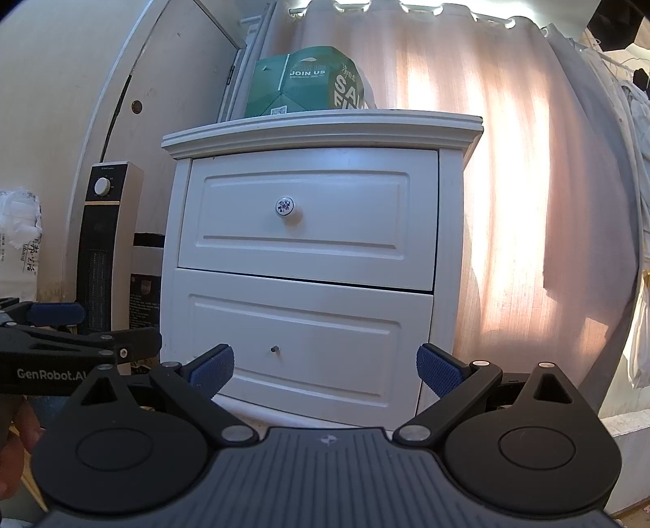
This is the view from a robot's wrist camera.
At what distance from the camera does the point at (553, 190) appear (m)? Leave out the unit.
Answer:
0.714
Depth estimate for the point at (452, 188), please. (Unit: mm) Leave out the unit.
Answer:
358
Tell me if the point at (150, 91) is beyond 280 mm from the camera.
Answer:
yes
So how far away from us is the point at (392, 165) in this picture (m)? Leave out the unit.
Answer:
0.379
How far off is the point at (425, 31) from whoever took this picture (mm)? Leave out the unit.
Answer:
819
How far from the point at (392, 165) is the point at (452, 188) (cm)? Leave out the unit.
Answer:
8.6
